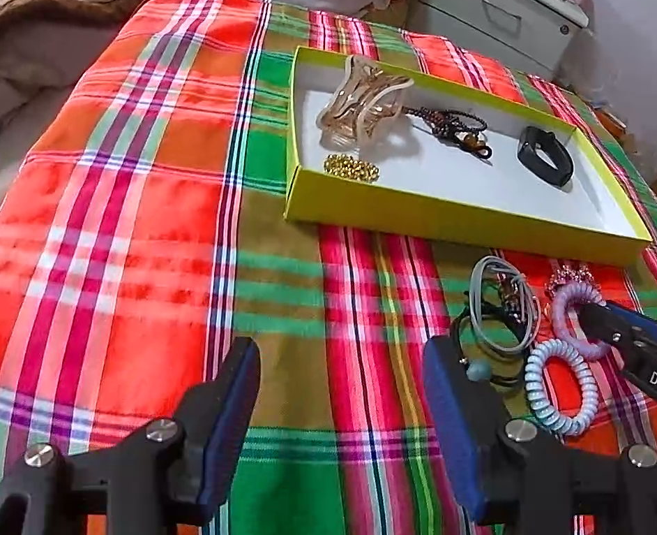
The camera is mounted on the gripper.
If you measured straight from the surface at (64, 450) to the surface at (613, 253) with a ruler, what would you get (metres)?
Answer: 0.344
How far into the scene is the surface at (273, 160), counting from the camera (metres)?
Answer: 0.245
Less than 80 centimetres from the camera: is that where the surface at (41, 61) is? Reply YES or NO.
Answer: YES
